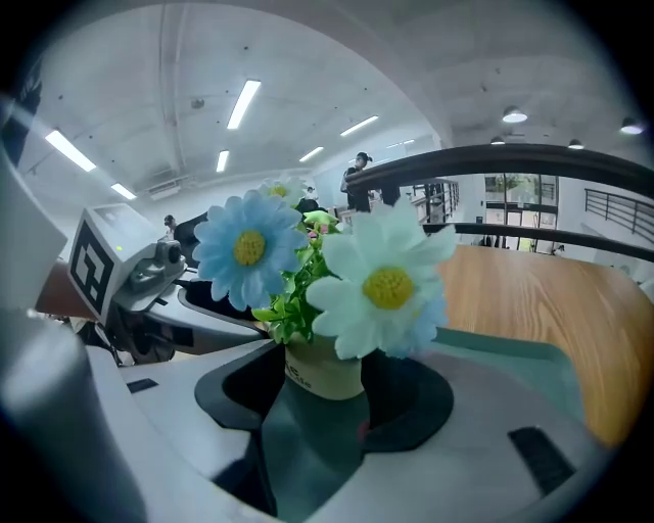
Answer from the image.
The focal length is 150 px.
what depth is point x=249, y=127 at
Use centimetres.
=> About 304.7 cm from the camera.
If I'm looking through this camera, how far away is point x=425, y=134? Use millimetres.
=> About 3075 mm from the camera.
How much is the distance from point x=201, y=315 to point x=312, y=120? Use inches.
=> Approximately 213.7 in.
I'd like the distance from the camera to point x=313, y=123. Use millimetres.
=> 3705 mm from the camera.
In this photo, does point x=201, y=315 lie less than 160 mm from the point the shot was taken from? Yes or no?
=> Yes
